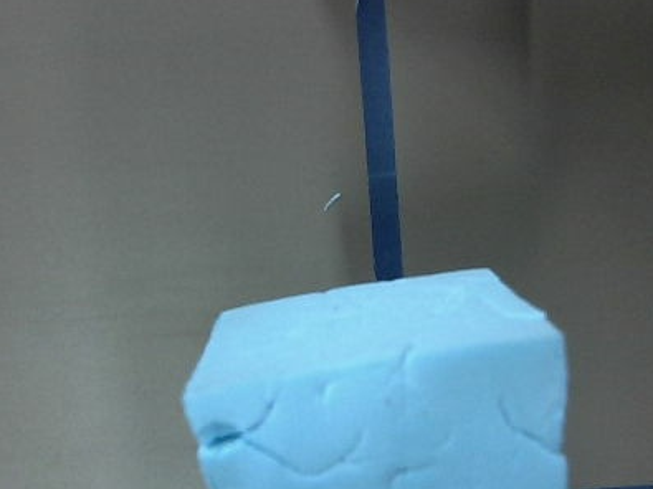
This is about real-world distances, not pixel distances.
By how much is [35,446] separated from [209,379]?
7.08 inches

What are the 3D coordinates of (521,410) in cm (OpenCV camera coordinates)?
(3.1, 2.6, 11.9)

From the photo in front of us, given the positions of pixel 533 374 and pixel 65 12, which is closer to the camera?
pixel 533 374

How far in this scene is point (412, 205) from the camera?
26.3 cm

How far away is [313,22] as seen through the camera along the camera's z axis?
10.21 inches

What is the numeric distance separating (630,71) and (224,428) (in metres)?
0.201

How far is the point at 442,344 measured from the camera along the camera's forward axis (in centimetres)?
11.9

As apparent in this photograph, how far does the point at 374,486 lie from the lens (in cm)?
12.2

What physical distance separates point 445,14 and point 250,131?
0.248ft

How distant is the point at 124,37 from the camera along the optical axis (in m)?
0.261

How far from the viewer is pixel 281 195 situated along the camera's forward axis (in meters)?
0.264

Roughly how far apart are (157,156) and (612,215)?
0.156 metres

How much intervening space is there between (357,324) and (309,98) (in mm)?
143

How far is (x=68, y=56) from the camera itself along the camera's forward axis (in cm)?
26.2

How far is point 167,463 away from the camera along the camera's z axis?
0.892 feet

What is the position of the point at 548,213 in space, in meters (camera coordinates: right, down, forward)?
(0.076, -0.010, 0.262)

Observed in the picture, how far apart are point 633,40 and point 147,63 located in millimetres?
162

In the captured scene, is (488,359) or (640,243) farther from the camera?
(640,243)

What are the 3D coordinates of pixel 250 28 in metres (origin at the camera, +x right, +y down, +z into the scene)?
(-0.025, -0.072, 0.260)

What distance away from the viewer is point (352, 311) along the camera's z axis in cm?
14.1

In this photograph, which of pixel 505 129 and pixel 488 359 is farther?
pixel 505 129
